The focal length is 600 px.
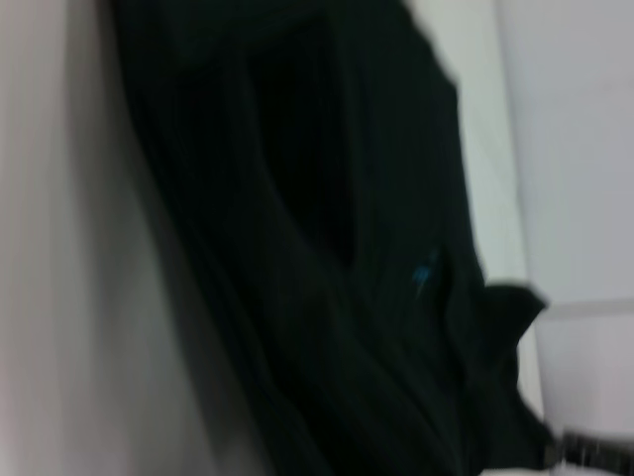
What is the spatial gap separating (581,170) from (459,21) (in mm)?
353

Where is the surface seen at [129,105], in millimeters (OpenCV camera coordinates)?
(-60, -45, 202)

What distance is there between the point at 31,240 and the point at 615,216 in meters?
0.969

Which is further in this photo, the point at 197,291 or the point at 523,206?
the point at 523,206

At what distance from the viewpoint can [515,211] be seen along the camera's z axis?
3.324 feet

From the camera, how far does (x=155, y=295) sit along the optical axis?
0.658 feet

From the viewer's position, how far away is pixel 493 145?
36.38 inches

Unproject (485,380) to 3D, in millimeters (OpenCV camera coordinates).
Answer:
(150, 118, 518)

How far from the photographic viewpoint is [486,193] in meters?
0.808

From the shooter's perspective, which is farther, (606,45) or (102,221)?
(606,45)

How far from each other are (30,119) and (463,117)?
0.638m

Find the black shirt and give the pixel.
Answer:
[317,249]

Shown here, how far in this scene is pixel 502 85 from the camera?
109.8 cm

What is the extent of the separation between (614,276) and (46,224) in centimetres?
93.9

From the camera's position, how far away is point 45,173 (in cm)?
16.7

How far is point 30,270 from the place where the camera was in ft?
0.526

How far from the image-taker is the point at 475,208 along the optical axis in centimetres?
71.9

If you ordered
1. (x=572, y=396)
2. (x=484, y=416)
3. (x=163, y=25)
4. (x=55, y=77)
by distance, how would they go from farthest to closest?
(x=572, y=396), (x=484, y=416), (x=163, y=25), (x=55, y=77)
